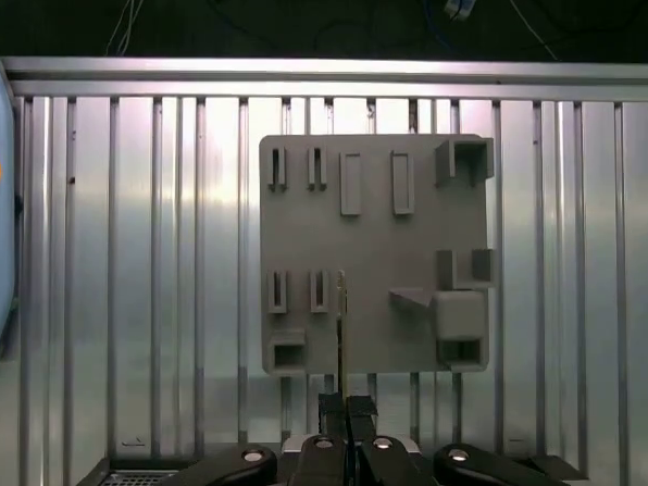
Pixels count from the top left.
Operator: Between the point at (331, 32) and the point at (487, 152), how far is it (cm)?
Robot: 103.5 cm
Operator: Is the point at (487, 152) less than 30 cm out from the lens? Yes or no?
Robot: no
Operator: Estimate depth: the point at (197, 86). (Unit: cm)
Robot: 40.0 cm
